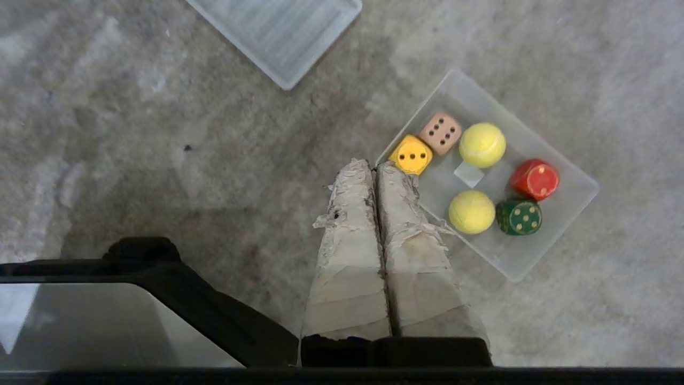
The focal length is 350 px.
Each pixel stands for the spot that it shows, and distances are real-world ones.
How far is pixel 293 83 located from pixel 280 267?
0.295 meters

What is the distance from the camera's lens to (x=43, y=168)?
57.9 centimetres

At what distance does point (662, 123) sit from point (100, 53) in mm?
904

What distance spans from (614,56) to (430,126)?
31.7 cm

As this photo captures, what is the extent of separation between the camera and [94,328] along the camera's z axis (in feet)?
1.115

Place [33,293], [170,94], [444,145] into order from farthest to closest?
[170,94] > [444,145] > [33,293]

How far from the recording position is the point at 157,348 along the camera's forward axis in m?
0.337

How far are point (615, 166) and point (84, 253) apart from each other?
881 mm

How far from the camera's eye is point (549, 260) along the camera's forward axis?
0.545 metres

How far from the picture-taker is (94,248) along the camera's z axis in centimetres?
58.2

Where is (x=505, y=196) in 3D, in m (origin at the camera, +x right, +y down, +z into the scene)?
(0.254, 0.002, 0.536)

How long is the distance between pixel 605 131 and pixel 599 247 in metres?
0.181

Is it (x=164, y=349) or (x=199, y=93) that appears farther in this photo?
(x=199, y=93)

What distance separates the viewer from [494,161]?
0.487 meters

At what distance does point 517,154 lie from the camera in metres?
0.521

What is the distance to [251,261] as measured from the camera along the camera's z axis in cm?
56.9

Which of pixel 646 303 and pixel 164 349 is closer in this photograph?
pixel 164 349

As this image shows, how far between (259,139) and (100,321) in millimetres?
324

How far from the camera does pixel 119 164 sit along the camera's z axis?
1.874ft

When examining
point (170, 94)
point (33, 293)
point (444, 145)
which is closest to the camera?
point (33, 293)

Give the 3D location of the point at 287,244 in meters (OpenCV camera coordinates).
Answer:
(-0.091, 0.080, 0.564)

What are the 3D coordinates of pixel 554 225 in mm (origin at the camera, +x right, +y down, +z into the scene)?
(300, 43, 485)

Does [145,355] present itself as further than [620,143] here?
No
